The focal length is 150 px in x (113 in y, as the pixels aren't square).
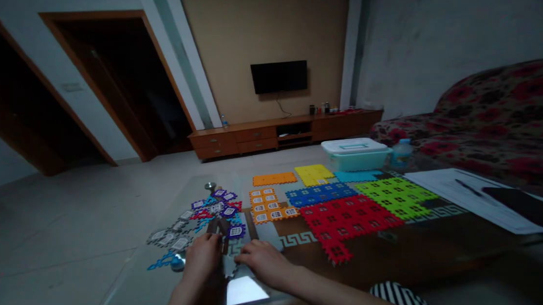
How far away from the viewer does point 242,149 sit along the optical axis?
78.86 inches

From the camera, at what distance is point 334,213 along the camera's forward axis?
48.3 centimetres

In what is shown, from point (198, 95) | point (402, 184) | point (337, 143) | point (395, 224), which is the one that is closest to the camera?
point (395, 224)

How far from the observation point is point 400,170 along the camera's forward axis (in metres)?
0.724

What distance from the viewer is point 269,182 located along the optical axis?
692 mm

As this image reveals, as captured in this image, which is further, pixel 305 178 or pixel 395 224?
pixel 305 178

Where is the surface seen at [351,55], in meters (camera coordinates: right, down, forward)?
(1.043, -1.676, 2.047)

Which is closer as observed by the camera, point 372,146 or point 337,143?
point 372,146

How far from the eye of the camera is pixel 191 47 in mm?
1554

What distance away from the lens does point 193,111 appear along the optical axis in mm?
1929

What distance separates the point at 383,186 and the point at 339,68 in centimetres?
375.1

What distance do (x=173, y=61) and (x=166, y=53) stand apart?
9.9cm

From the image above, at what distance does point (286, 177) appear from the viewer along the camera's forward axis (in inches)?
28.23

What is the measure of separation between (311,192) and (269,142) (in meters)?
1.494

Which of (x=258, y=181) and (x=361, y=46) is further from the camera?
(x=361, y=46)

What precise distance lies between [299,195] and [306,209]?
0.274 ft

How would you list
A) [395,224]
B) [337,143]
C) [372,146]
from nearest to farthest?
[395,224], [372,146], [337,143]

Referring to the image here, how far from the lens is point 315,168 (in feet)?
2.531

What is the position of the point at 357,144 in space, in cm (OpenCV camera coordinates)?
(40.2, -4.8, 74.0)

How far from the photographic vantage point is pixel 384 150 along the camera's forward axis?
67.5 centimetres

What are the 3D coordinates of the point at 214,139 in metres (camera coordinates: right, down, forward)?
(-0.661, -0.202, 1.771)

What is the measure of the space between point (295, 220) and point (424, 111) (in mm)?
2194

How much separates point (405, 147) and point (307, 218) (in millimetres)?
579
